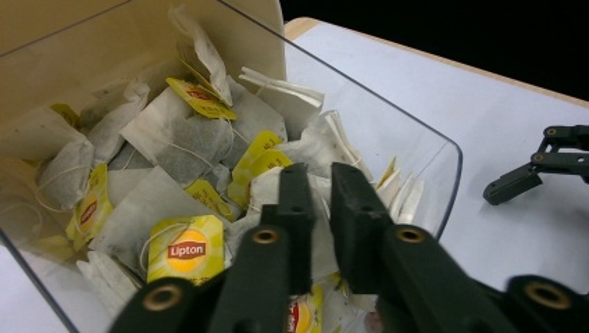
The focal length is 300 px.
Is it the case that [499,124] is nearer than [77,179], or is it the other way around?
[77,179]

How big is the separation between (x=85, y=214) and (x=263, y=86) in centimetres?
9.7

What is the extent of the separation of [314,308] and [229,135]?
8.3 cm

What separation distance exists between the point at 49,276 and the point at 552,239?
0.407 m

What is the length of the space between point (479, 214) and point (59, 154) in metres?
0.292

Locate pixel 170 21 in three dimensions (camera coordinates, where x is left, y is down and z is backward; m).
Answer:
(0.064, -0.074, -0.153)

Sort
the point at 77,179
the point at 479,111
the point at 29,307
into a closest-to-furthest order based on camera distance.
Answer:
the point at 77,179 < the point at 29,307 < the point at 479,111

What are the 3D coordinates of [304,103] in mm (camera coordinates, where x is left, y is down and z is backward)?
(-5, -29, -139)

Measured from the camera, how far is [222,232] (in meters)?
0.114

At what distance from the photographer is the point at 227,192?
0.455ft

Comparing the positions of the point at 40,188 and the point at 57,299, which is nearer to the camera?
the point at 40,188

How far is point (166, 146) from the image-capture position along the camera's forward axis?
13.4cm

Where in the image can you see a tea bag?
[316, 208]

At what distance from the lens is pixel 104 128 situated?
13.8 cm

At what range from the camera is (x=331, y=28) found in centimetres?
47.5

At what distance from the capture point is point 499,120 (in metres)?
0.321

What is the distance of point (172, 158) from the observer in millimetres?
131

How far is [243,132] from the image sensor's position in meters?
0.153
